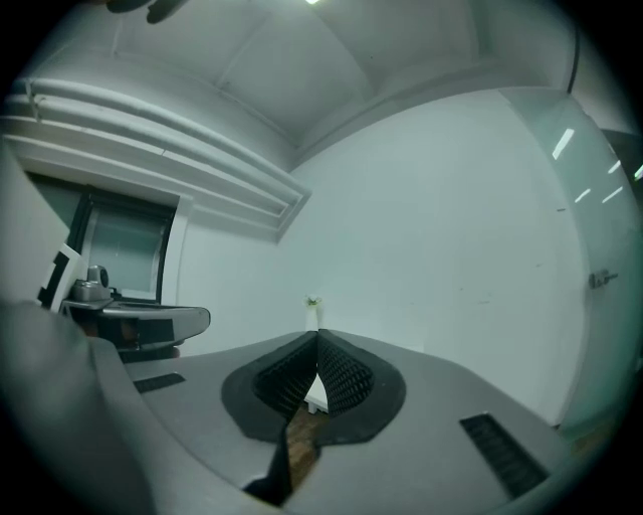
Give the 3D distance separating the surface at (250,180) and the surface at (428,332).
168.5 cm.
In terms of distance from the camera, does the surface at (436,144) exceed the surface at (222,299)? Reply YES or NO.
NO.
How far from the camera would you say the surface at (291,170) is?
177.8 cm.
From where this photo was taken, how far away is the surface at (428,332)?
67.8 cm.
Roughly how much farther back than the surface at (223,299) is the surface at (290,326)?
18.6 cm.
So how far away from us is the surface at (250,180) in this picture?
117.5 cm.
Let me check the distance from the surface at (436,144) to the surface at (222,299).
204.4 cm.
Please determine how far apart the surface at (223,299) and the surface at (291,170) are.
165.8 cm.
